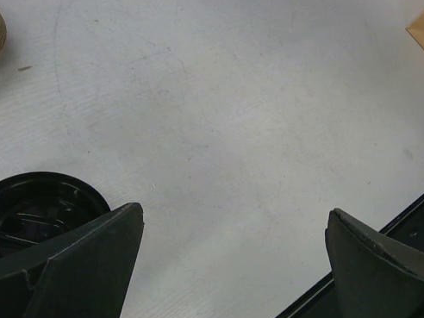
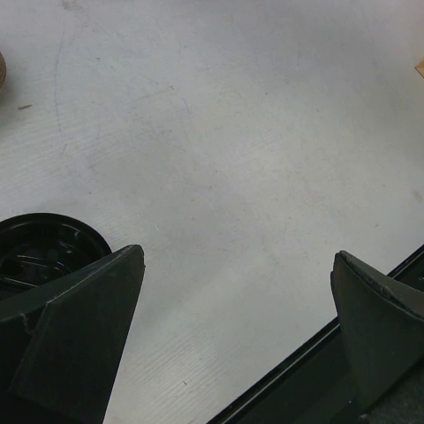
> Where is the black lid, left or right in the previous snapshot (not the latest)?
left
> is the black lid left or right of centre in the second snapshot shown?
left
